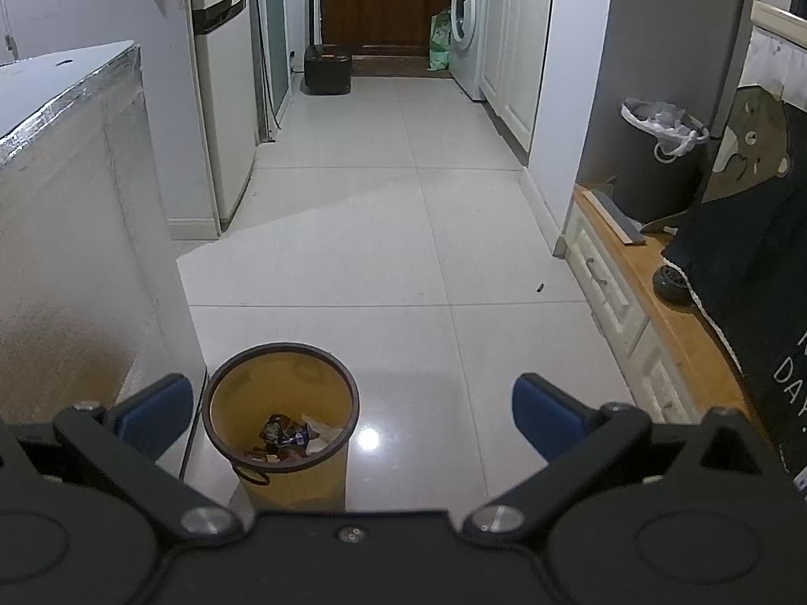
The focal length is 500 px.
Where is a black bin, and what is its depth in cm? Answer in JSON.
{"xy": [329, 64], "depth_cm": 254.3}
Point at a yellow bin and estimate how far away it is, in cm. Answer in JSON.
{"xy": [296, 380], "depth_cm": 86.8}
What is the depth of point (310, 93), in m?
2.639
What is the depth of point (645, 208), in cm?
112.7
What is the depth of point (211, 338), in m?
1.194
